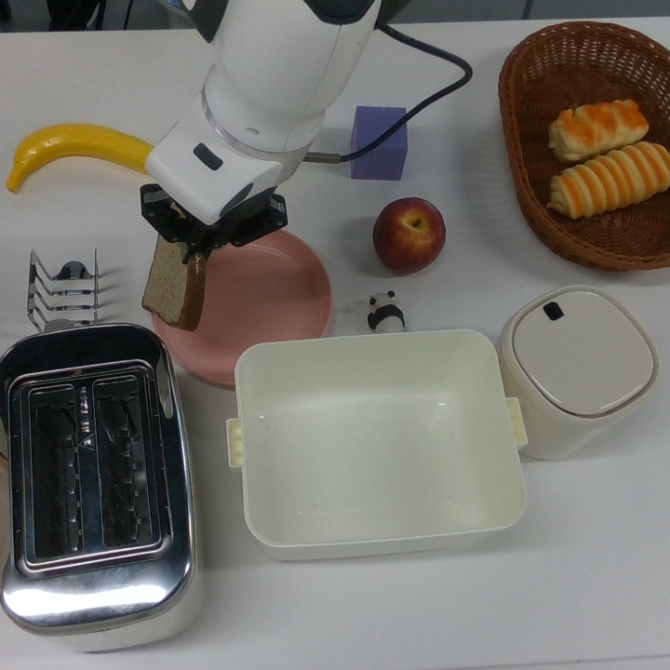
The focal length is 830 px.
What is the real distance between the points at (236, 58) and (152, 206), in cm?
19.9
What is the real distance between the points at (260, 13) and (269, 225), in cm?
26.0
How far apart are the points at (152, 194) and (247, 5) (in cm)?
22.9
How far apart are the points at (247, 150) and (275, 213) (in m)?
0.15
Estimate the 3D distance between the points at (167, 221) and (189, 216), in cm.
1.9
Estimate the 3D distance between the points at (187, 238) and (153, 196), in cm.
6.1
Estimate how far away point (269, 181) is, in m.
0.60
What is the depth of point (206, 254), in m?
0.77
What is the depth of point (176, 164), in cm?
56.5
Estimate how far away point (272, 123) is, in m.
0.55
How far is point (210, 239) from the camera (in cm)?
74.9
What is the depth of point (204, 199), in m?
0.56
